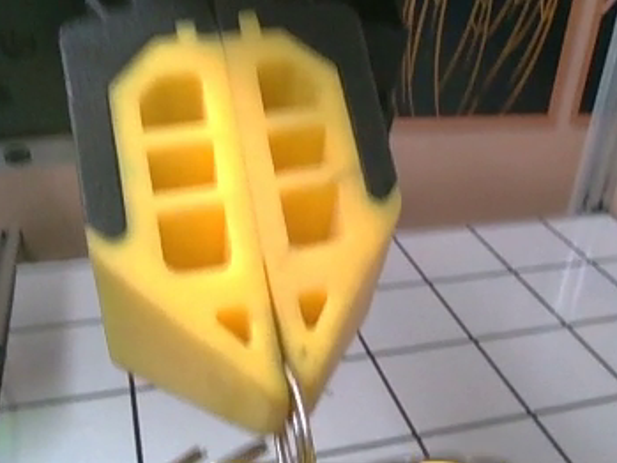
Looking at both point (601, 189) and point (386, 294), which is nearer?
point (386, 294)

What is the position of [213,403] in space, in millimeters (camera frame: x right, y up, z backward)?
(-15, -28, -112)

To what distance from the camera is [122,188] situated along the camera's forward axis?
108mm

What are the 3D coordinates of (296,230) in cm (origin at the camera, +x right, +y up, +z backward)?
(-0.2, 0.0, -11.8)

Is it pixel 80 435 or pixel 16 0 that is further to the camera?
pixel 80 435

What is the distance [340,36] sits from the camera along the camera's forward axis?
0.13m

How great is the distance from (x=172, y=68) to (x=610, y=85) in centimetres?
86.4

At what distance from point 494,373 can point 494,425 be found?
2.50 inches

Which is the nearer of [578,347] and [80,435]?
[80,435]

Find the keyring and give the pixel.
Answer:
(297, 451)

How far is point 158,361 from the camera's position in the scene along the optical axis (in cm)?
11.3

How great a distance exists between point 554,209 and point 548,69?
20.0 centimetres

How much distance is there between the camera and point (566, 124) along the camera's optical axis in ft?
2.93

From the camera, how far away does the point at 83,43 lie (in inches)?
4.56

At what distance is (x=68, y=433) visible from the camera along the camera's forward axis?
0.51 metres

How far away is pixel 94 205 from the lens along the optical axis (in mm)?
106

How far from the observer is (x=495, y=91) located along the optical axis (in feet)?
2.76

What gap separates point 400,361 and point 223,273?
51.2cm
